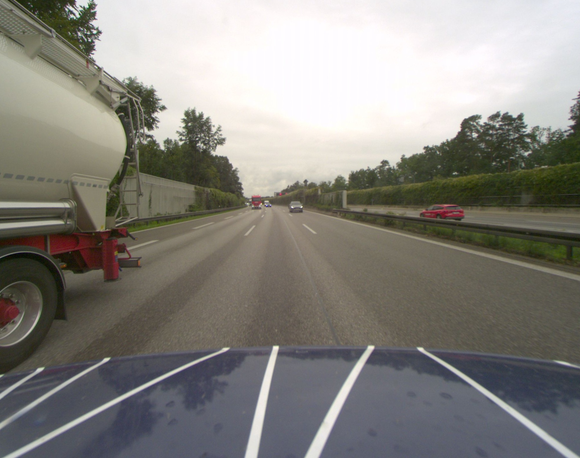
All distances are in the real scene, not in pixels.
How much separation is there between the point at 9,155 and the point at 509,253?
10276 mm

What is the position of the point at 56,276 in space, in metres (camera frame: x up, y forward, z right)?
(-0.55, 3.20, -2.73)

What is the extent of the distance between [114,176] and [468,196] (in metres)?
46.3

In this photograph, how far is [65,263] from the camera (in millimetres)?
3950

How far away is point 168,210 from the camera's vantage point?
3006 cm

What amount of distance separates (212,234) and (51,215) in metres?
12.0

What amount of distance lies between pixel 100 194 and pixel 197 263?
14.0 feet

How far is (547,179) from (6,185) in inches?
1545

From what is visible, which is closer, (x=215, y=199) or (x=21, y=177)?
(x=21, y=177)

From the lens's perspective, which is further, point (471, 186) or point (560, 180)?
point (471, 186)

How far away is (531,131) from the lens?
77135 mm

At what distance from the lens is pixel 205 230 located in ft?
59.0

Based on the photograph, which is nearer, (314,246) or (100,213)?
(100,213)

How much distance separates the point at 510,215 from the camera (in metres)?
31.5

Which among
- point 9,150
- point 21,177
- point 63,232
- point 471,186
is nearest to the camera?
point 9,150

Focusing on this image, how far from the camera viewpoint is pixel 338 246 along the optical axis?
411 inches

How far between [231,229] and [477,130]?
74.0 meters

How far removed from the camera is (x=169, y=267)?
7.68 metres

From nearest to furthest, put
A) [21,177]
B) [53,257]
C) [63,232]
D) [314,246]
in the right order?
[21,177]
[63,232]
[53,257]
[314,246]

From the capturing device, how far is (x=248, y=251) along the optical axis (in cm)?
993

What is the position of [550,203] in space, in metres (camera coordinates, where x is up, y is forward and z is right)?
(2.62, 29.52, 25.99)

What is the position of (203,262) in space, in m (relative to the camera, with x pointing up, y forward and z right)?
(-0.95, 8.23, -2.57)

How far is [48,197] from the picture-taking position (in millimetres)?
3209
